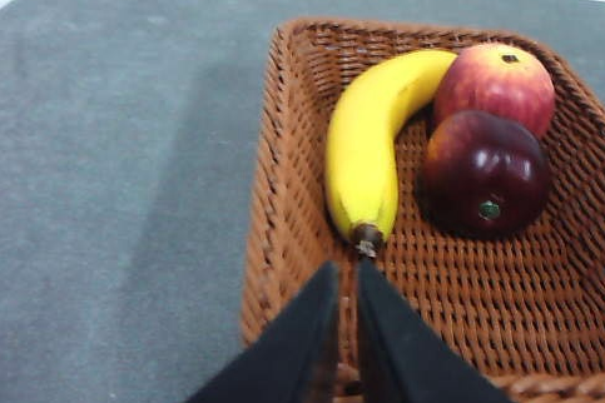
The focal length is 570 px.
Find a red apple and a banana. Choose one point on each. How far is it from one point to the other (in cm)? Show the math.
Red apple: at (495, 78), depth ≈ 32.2 cm
Banana: at (376, 105), depth ≈ 32.5 cm
Gap across the image ≈ 6.9 cm
Depth gap = 32.5 − 32.2 = 0.3 cm
Straight-line distance = √(gap across the image² + depth gap²) = √(6.9² + 0.3²) = 6.9 cm
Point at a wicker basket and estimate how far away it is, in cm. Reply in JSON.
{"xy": [595, 314], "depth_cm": 26.4}
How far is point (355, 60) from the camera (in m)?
0.40
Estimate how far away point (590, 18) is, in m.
0.67
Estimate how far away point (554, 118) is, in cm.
35.6
